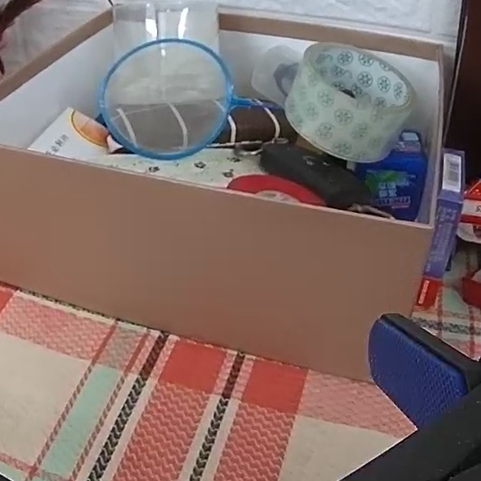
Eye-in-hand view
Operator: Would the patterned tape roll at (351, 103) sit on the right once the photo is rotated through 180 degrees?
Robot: no
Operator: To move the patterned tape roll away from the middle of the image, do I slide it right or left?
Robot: right
